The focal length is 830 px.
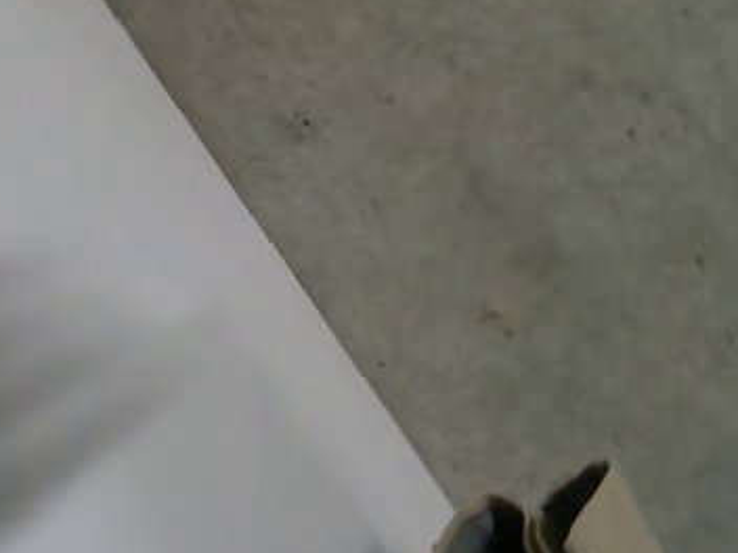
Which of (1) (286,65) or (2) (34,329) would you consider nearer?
(2) (34,329)

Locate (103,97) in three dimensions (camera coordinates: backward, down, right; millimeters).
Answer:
(-511, -116, -171)

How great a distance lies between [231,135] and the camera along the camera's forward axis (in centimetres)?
64.9

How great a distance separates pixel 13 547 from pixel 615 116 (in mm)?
500

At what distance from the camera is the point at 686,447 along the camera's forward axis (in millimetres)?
634

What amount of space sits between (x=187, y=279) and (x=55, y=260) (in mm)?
120

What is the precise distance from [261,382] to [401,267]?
20.8cm

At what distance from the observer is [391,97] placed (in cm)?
62.6

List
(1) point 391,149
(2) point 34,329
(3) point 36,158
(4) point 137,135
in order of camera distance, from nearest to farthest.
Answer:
(2) point 34,329 → (3) point 36,158 → (4) point 137,135 → (1) point 391,149

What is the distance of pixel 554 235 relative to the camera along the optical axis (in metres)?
0.624

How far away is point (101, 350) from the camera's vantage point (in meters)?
0.337

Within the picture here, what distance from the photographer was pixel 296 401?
19.68 inches

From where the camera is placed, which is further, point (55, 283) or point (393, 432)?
point (393, 432)

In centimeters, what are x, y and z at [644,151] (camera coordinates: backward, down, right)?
(-60.6, -8.9, 19.1)

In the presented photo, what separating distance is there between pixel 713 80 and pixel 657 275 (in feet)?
0.457

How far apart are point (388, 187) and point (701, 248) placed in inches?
8.66

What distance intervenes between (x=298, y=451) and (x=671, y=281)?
0.309m

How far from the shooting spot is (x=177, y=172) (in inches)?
21.75

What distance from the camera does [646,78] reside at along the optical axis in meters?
0.598

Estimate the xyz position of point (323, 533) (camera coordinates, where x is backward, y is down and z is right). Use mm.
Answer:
(-427, 128, -24)

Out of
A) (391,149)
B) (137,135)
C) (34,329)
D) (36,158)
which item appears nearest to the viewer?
(34,329)

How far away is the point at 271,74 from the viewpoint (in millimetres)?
636

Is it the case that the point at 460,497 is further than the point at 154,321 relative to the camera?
Yes
